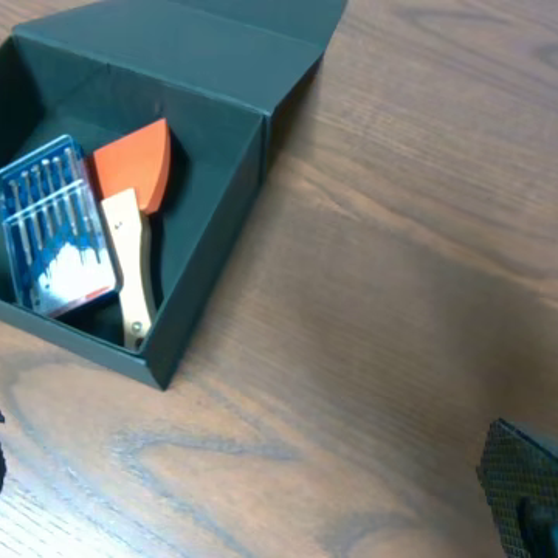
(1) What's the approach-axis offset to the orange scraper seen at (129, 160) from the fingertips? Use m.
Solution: 0.301 m ahead.
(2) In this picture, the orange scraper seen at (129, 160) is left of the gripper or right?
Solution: I'd say left.
